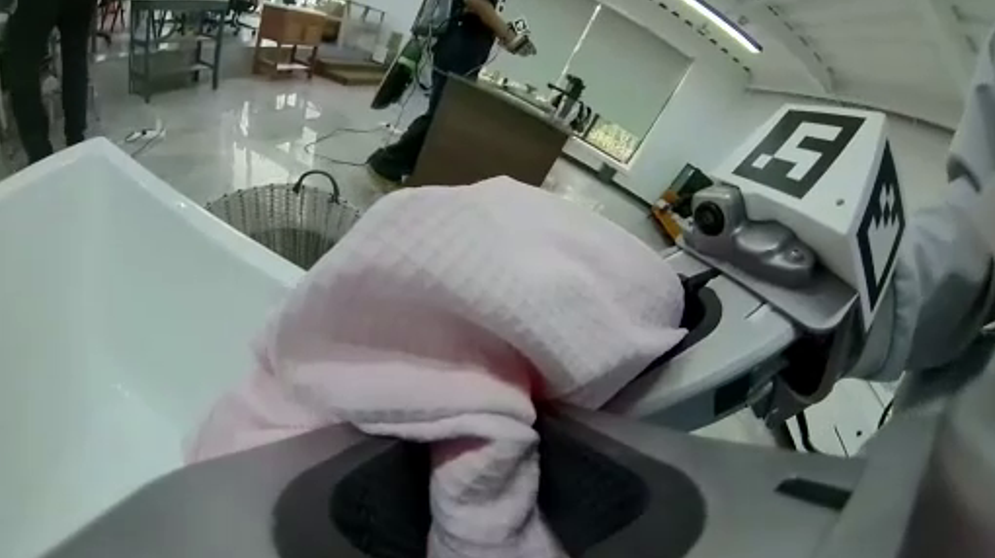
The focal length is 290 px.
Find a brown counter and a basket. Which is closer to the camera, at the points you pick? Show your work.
Brown counter: pixel (484, 127), depth ≈ 98.4 cm
Basket: pixel (279, 219), depth ≈ 70.4 cm
Comparison: 70.4 < 98.4
Closer: basket
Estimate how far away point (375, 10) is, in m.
3.808
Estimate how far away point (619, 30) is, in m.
3.689
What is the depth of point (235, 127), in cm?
147.2
